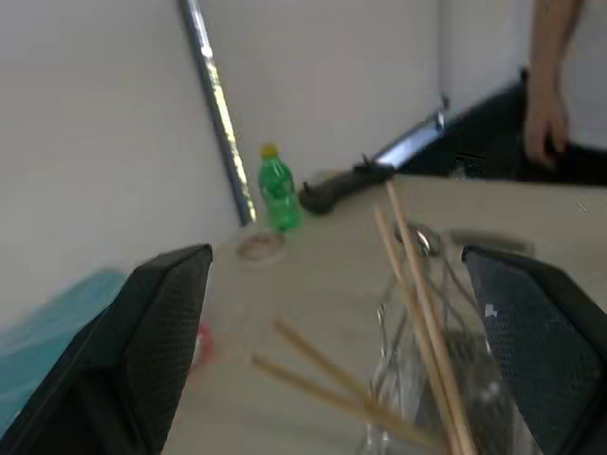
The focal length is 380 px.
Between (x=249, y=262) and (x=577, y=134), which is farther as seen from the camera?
(x=577, y=134)

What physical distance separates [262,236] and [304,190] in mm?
136

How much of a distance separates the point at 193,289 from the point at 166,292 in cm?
1.6

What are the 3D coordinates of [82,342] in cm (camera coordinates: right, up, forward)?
(-3.7, -1.9, 6.3)

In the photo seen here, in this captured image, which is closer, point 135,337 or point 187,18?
point 135,337

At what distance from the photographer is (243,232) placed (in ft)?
2.354

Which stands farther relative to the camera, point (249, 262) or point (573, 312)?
point (249, 262)

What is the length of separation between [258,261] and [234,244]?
0.294ft

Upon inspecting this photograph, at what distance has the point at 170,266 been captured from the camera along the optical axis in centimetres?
7.9

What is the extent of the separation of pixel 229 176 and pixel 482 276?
0.939m

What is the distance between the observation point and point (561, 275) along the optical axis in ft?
0.248

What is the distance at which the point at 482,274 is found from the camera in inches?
3.67

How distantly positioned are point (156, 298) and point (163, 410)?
0.022 m

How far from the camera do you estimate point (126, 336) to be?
62 millimetres

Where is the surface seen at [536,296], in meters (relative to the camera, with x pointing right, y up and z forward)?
(0.045, -0.013, 0.073)

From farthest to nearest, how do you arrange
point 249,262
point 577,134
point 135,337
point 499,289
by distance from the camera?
point 577,134 > point 249,262 > point 499,289 > point 135,337

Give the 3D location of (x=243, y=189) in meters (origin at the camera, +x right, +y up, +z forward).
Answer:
(-0.163, 0.105, 1.030)

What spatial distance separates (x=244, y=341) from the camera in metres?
0.457

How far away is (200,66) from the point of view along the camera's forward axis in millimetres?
853

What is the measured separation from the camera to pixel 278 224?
69.1cm

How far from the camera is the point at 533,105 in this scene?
0.849 m

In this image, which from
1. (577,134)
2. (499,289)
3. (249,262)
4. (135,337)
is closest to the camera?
(135,337)
